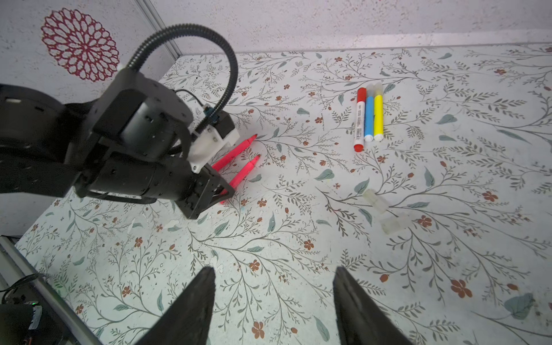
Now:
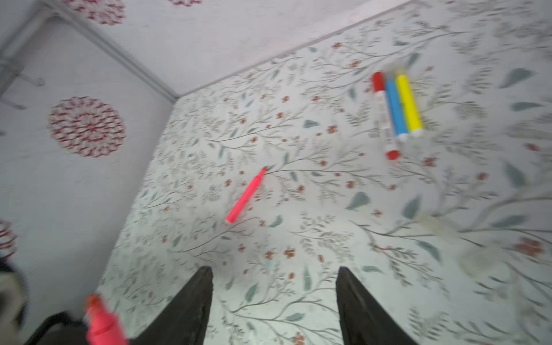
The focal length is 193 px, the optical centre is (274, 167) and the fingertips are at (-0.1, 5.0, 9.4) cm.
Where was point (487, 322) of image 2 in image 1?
[388, 262]
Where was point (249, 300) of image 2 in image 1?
[217, 233]
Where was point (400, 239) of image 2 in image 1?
[348, 205]
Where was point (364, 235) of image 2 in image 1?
[324, 199]
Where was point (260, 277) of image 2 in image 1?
[231, 217]
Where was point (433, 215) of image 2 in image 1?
[374, 193]
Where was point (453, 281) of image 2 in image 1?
[375, 235]
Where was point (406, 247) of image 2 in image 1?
[350, 211]
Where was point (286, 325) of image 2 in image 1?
[246, 254]
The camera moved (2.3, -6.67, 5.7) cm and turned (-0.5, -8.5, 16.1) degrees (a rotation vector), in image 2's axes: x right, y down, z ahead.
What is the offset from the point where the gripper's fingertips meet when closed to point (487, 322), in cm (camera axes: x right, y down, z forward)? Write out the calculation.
In image 1: (388, 262)
Lens distortion: small
With the camera's turn undone = (388, 262) rotated by (0.5, 8.5, -16.1) degrees = (455, 227)
Shift in y = 227 - 322 = -95 px
Pixels from centre = 227 - 167 = 60 px
Depth = (focal length × move down - pixels from centre × move ahead) / shift = (193 × (-6.67) - 60 × 5.7) / (-95) = (-1287.31 - 342) / (-95) = -1629.31 / (-95) = 17.2 cm
Right of the camera ≈ 19.1 cm
Down from the camera ≈ 13.0 cm
From the fingertips = (right, down, depth) - fingertips = (19.1, 13.0, 17.2) - (-0.1, 5.0, 9.4) = (19.2, 8.0, 7.8) cm
Would closing now pinch that exact spot? no
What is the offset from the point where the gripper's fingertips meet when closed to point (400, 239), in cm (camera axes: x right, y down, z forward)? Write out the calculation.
In image 1: (348, 205)
Lens distortion: small
With the camera's turn undone = (348, 205) rotated by (0.5, 8.5, -16.1) degrees = (391, 178)
Shift in y = 178 - 239 = -61 px
Pixels from centre = 178 - 167 = 11 px
Depth = (focal length × move down - pixels from centre × move ahead) / shift = (193 × (-6.67) - 11 × 5.7) / (-61) = (-1287.31 - 62.7) / (-61) = -1350.01 / (-61) = 22.1 cm
Right of the camera ≈ 14.6 cm
Down from the camera ≈ 7.7 cm
From the fingertips = (right, down, depth) - fingertips = (14.6, 7.7, 22.1) - (-0.1, 5.0, 9.4) = (14.7, 2.7, 12.7) cm
Would closing now pinch that exact spot? no
